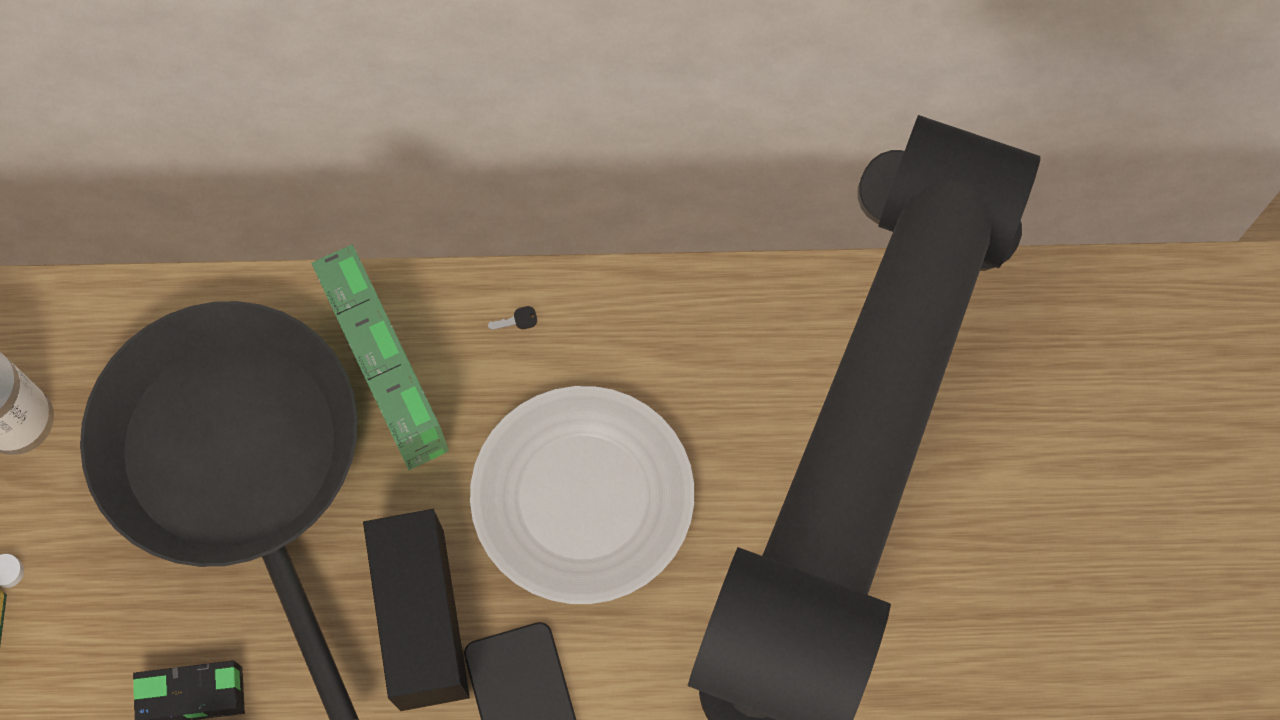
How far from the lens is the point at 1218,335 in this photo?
162.4 centimetres

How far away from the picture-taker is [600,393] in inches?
62.49

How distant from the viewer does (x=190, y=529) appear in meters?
1.561

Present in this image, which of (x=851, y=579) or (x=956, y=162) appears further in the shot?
(x=956, y=162)

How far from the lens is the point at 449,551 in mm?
1560

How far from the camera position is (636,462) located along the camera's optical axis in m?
1.581

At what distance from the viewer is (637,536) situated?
5.112 ft

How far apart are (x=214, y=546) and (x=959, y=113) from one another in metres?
0.844

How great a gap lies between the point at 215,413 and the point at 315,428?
0.299ft

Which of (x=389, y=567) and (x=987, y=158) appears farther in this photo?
(x=389, y=567)

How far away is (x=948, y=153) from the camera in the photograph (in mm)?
1100

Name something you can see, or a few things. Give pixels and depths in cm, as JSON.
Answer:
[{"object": "plate", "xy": [582, 495], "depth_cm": 157.1}]

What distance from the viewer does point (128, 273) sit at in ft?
5.385

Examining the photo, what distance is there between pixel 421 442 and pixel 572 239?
619 millimetres

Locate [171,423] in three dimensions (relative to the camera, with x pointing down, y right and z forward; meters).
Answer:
(0.057, -0.418, 1.592)

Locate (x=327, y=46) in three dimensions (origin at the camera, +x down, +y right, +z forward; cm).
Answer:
(-28.9, -28.8, 164.3)

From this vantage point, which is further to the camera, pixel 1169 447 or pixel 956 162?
pixel 1169 447

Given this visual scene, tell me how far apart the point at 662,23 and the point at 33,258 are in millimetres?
913
